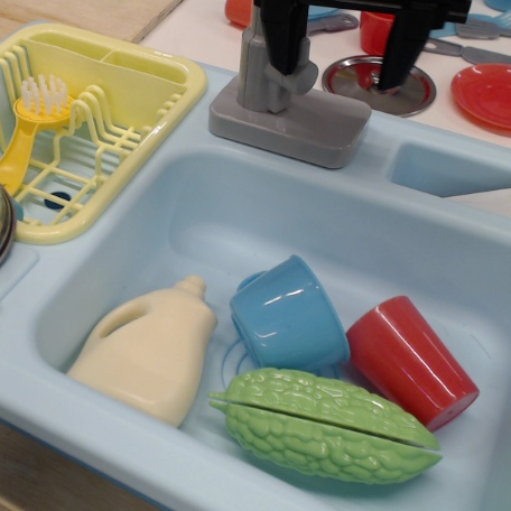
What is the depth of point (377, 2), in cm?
30.3
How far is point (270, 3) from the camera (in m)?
0.31
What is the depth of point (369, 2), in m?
0.30
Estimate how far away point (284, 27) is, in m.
0.32
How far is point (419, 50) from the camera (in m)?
0.31
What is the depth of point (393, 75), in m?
0.32
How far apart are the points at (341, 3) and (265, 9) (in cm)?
3.4
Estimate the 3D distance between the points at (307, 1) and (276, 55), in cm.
3.1
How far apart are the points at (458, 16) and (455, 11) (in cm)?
0.3
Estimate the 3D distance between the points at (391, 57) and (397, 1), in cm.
2.5
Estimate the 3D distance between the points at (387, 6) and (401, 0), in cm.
0.7
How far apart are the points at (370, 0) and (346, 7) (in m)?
0.01
